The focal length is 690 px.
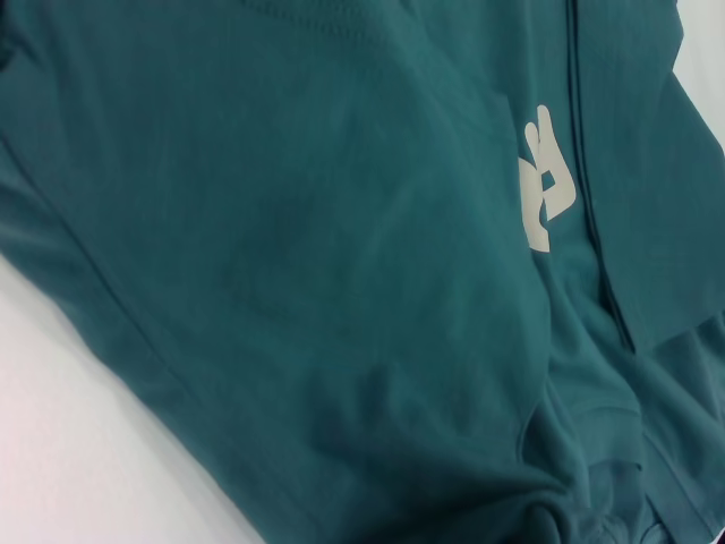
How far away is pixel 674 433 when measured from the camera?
0.32m

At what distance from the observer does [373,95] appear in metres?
0.21

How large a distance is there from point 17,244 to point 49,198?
1.2cm

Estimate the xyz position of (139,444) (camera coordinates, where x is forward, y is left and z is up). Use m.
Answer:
(0.173, 0.054, -0.042)

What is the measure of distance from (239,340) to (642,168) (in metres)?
0.24

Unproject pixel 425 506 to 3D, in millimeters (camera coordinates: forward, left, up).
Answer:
(215, -22, -71)

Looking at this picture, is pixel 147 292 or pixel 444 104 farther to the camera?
pixel 444 104

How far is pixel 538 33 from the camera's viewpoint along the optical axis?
1.002 ft

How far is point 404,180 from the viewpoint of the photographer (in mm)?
216

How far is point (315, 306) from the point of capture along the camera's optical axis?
197mm

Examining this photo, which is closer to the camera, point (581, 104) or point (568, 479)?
point (568, 479)

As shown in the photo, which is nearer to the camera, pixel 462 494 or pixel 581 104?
pixel 462 494

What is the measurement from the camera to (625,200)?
13.08 inches

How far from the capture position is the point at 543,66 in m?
0.31

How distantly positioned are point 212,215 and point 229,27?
5.2 cm

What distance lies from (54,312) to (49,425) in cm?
2.6

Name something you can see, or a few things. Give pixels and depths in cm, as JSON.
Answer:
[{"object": "shirt", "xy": [296, 261], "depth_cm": 19.4}]

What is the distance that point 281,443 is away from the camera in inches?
7.48
